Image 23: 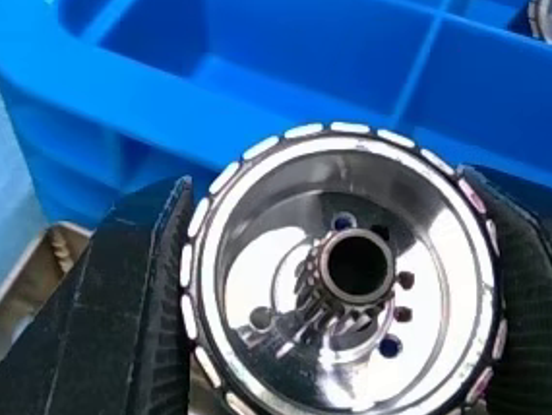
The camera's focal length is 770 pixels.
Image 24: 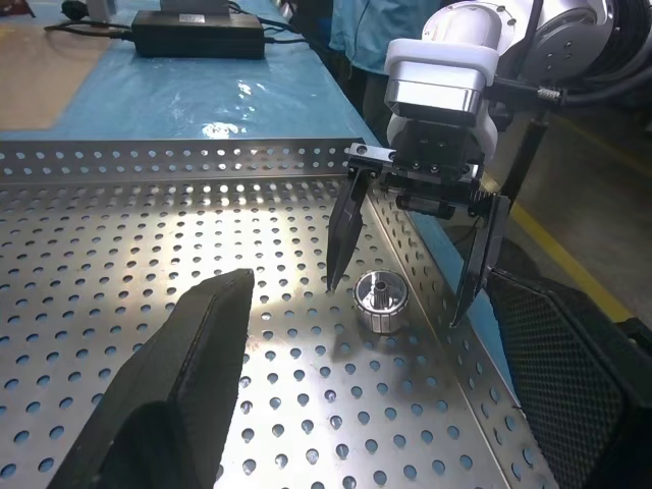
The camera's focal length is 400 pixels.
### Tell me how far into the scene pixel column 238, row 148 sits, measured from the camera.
38.7 centimeters

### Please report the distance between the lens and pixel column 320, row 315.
26.3 centimeters

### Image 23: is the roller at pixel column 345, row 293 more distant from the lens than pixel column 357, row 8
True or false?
false

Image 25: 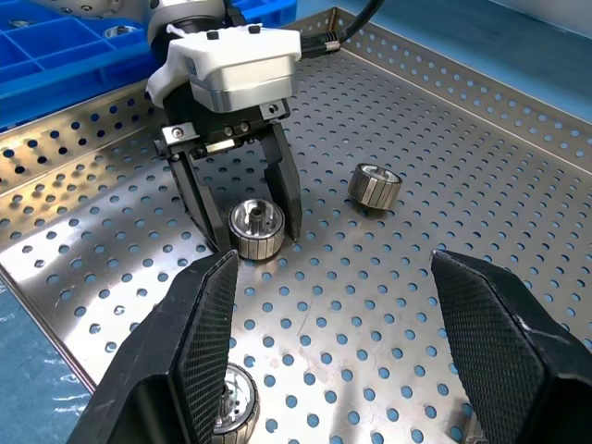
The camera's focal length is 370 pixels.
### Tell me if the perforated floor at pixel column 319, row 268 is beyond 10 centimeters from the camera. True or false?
true

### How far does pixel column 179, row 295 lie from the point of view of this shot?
7.5 centimeters

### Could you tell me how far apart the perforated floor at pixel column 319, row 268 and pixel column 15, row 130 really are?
21.5 centimeters

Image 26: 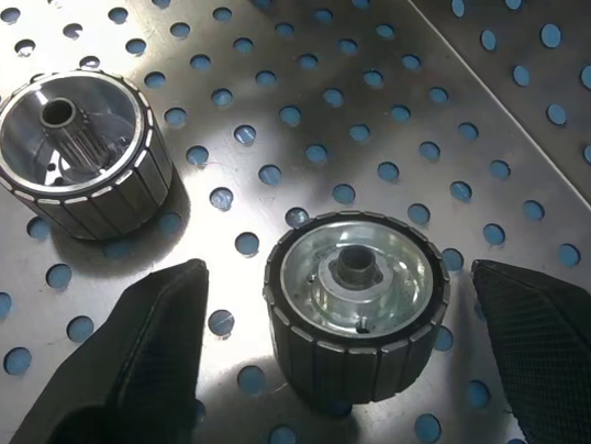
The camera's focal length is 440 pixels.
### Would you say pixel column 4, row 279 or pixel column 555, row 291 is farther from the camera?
pixel column 4, row 279

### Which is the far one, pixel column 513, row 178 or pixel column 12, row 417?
pixel column 513, row 178

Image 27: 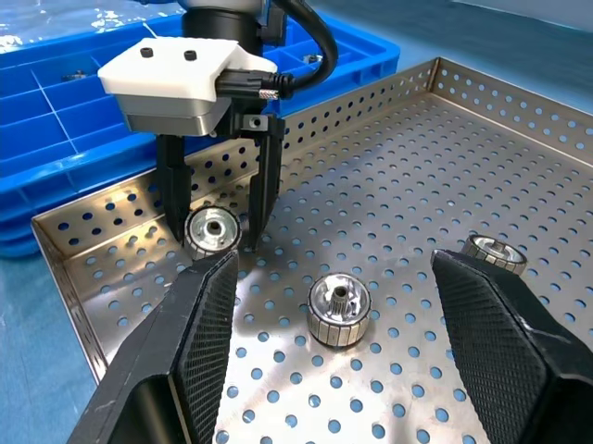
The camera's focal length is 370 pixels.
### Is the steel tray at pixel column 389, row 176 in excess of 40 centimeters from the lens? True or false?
false

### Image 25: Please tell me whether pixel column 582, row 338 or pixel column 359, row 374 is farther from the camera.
pixel column 582, row 338

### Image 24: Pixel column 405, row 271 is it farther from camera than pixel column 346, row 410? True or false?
true

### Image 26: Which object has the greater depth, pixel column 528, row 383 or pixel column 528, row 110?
pixel column 528, row 110

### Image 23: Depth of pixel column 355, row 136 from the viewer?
8.8 centimeters

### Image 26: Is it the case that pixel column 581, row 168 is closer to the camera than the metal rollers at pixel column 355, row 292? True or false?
false

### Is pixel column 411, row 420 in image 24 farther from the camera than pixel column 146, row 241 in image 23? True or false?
true

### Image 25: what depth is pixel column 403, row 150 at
33.2 centimeters

